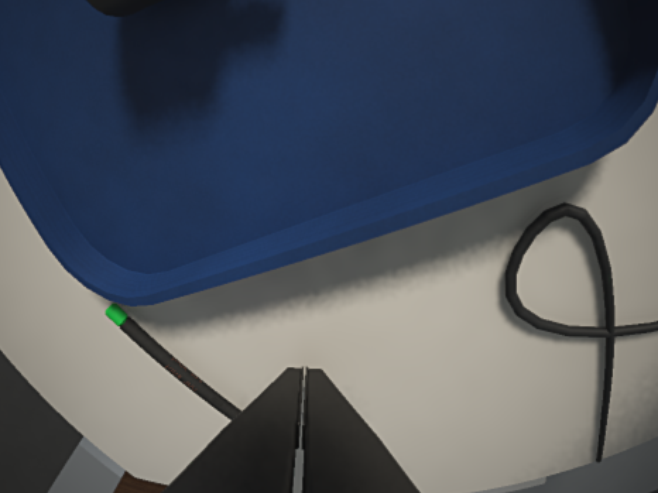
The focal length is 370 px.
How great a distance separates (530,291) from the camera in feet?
0.341

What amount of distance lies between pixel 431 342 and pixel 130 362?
14.5 centimetres

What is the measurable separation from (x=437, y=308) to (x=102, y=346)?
164 mm

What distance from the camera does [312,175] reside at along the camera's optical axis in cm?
9.3

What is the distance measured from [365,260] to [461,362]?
2.21 inches

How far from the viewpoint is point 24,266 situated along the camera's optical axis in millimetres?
144

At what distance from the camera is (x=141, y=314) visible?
0.140m

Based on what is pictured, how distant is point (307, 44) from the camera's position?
0.247 feet

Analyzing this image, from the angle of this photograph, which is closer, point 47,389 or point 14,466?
point 47,389

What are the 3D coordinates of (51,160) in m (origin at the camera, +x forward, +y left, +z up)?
(0.103, 0.100, 0.030)

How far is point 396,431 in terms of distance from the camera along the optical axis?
0.154 meters

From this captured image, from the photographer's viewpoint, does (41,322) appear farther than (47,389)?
No

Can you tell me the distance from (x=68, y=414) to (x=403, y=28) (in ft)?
1.187

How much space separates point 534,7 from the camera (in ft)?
0.202

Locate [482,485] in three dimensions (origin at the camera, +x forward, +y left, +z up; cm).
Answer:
(18.0, -9.5, -14.6)

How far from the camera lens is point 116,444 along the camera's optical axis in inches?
9.80

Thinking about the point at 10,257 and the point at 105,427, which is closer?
the point at 10,257
